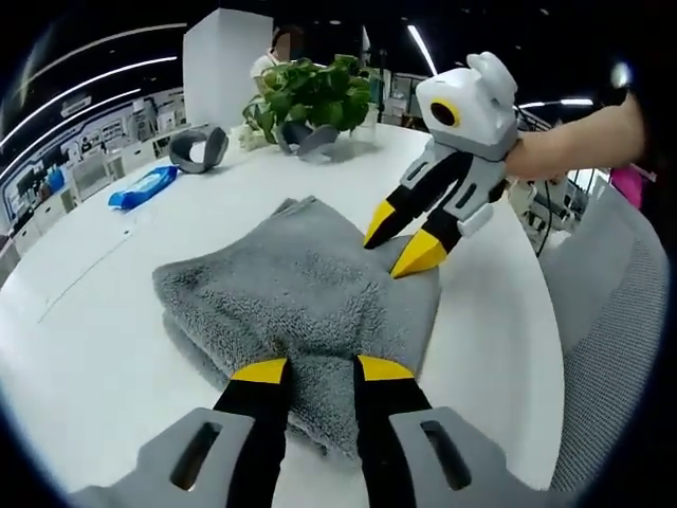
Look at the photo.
**Question:** How much larger is the depth of the potted plant near (312, 95) than that of the grey terry towel near (286, 286)? Answer in a sentence.
**Answer:** The gap is 30.4 centimetres.

**Question:** Between the blue packet near (143, 186) and point (470, 145), what's closest to the camera? Answer in a sentence.
**Answer:** Point (470, 145) is the nearer one.

**Question:** Along the viewing direction, how far away is point (144, 273)? Tell me briefly.
**Answer:** Depth: 18.5 centimetres.

**Question:** Answer this for the image: point (420, 283) closer to the camera than point (188, 91)? Return a boolean.
**Answer:** True

